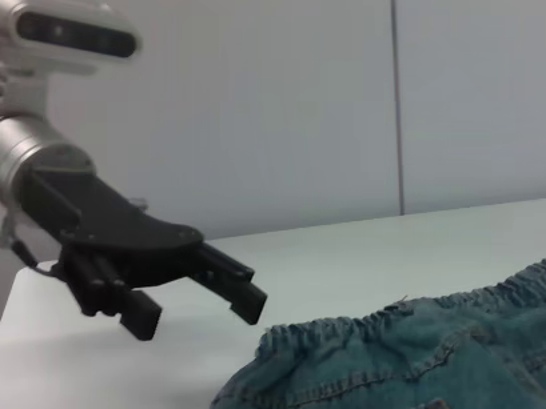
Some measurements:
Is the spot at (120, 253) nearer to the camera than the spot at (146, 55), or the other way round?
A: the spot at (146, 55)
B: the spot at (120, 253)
B
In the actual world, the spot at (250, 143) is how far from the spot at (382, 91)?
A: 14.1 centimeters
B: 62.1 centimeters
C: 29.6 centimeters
A
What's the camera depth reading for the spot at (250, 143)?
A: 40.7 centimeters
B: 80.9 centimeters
B
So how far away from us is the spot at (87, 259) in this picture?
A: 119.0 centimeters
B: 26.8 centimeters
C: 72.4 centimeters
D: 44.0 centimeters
D
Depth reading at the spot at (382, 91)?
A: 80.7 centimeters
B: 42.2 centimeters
A
